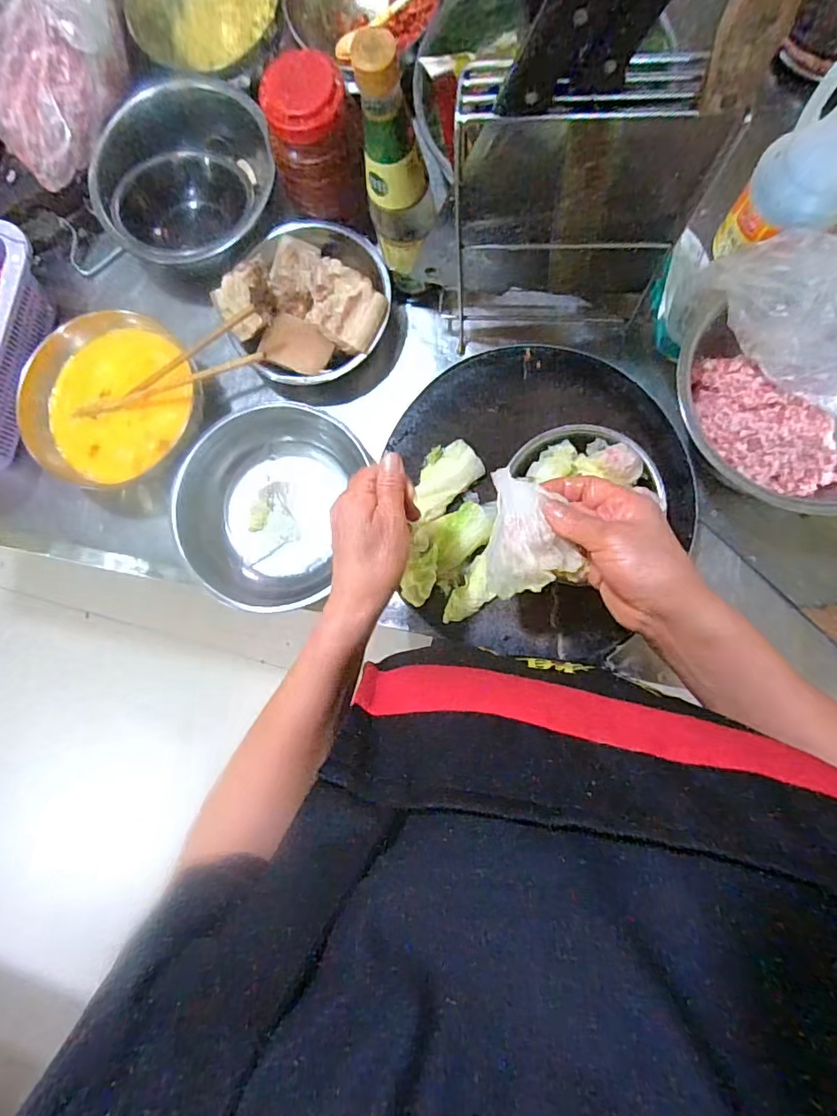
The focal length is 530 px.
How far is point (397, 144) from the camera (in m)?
0.439
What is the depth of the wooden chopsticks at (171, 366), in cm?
55.7
